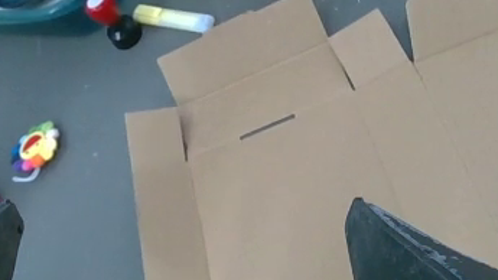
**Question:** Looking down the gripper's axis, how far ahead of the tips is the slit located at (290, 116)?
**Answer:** 0.29 m along the approach axis.

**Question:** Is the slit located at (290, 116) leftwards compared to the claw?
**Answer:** No

